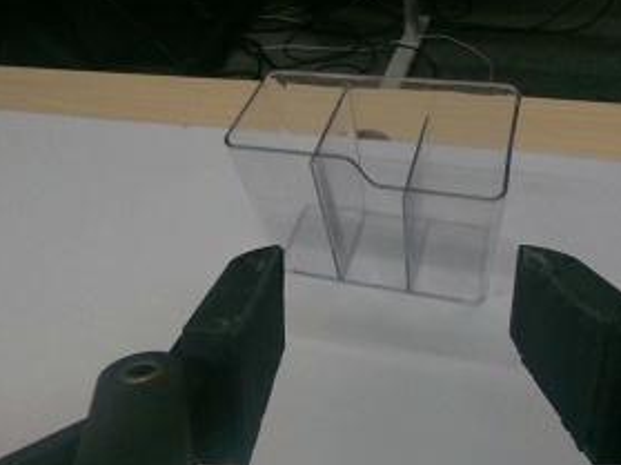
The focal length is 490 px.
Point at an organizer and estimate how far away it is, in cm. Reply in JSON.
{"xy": [370, 156], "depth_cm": 28.1}
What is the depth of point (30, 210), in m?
0.36
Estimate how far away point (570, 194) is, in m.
0.31
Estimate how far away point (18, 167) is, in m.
0.39
